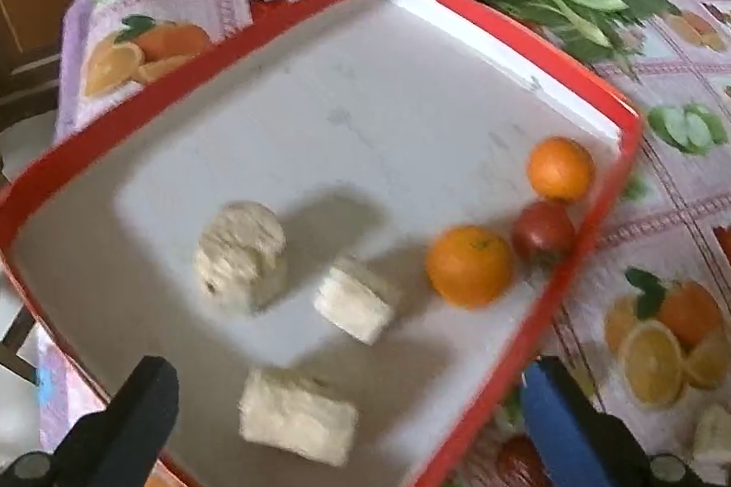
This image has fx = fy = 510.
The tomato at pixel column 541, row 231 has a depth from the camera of 209 mm.
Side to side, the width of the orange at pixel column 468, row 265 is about 35 mm.
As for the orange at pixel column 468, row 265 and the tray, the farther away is the tray.
